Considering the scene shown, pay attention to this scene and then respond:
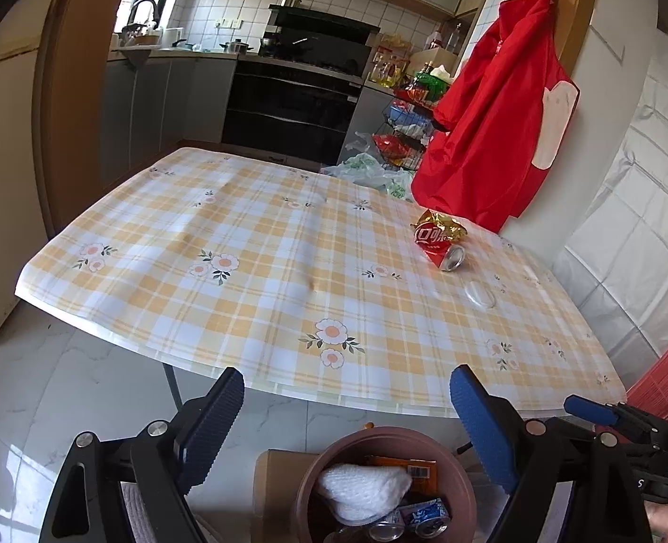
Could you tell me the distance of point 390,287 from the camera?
43.5cm

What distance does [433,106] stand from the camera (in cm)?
126.1

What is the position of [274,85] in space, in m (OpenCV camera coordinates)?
(-0.415, -1.284, 1.680)

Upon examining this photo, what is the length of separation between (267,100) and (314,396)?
203.7 centimetres

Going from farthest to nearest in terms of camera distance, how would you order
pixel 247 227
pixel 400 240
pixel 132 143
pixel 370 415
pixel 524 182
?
pixel 132 143 → pixel 370 415 → pixel 524 182 → pixel 400 240 → pixel 247 227

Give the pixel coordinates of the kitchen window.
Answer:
[145, 2]

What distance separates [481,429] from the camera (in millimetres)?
76

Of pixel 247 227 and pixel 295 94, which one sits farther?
pixel 295 94

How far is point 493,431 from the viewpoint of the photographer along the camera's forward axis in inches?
2.72

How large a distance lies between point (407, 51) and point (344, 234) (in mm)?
2289

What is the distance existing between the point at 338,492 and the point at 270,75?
215.1cm

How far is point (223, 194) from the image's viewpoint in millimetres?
513

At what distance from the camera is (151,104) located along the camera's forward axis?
1238 millimetres

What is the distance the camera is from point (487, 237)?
75.1cm

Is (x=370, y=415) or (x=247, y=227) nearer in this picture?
(x=247, y=227)

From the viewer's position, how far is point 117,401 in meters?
0.55

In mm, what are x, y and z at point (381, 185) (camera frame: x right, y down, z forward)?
(225, -414, 1338)

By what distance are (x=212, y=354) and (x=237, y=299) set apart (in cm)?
8.3
